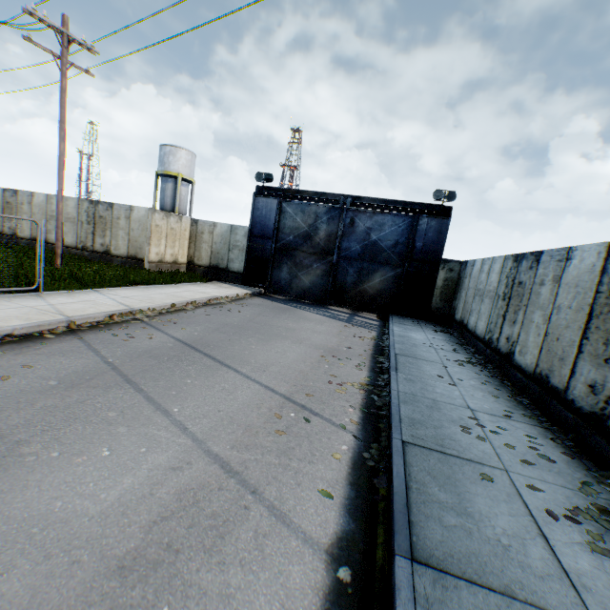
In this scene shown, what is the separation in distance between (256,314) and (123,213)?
1088cm

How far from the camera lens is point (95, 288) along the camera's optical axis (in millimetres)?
11070

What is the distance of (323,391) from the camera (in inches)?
239

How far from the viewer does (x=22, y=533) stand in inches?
97.2

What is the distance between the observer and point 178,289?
13922mm

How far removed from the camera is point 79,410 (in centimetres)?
419

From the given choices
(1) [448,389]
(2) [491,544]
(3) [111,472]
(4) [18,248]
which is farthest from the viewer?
(4) [18,248]

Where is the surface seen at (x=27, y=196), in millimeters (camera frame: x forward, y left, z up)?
(18703, 17037, 6634)

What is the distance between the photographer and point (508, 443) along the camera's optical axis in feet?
15.6

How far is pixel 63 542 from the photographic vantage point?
245 cm

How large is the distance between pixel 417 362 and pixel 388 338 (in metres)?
3.05

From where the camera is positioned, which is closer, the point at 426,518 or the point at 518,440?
the point at 426,518

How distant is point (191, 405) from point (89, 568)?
2.51 m

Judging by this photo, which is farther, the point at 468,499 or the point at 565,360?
the point at 565,360

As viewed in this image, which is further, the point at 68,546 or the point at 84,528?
the point at 84,528

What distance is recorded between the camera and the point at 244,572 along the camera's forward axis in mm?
2445

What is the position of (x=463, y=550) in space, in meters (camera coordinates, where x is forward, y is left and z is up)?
(2.74, -1.42, -2.20)

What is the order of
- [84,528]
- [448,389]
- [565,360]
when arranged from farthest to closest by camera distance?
[448,389] → [565,360] → [84,528]

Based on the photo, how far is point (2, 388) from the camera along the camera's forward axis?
14.5 feet

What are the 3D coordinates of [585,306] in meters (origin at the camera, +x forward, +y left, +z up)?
(5.50, -5.07, -0.03)

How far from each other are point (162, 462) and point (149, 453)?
0.25 meters

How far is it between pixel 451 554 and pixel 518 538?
848 millimetres

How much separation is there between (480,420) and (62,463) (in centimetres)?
611
